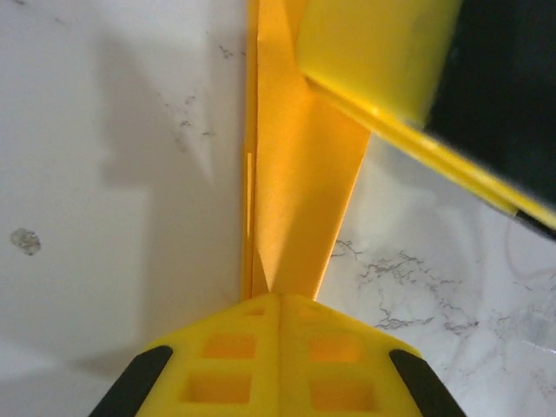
- distance camera the folded paper plane @ 295,200
Tell me briefly.
- Close to 0.090 m.
- Which sits closer to the camera, point 455,365 or point 508,403, in this frame? Tell me briefly.
- Point 455,365 is nearer.
- Camera-to-point 160,318 range? Tell me briefly.
- 0.077 m or so.
- Work out how far point 464,352 is from the camera's viewpoint. Tell me briefly.
- Looks like 0.156 m.
- Estimate how far from the lens point 331,142 is. Tell me briefly.
- Estimated at 0.093 m.
- Q: distance between the folded paper plane @ 295,200 and point 160,318? Tell me briefly.
- Just about 0.044 m.
